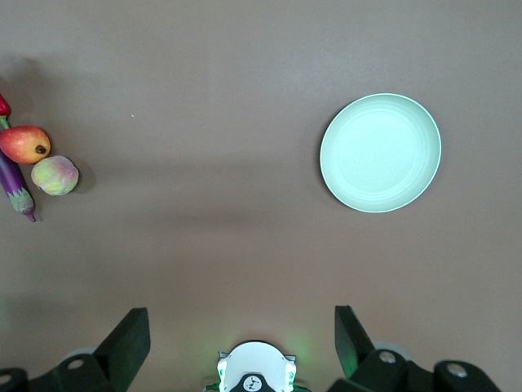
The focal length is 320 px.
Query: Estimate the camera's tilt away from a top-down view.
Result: 16°
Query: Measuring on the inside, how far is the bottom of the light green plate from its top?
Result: 17 mm
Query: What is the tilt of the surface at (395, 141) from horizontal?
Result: 1°
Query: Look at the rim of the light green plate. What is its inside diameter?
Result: 204 mm
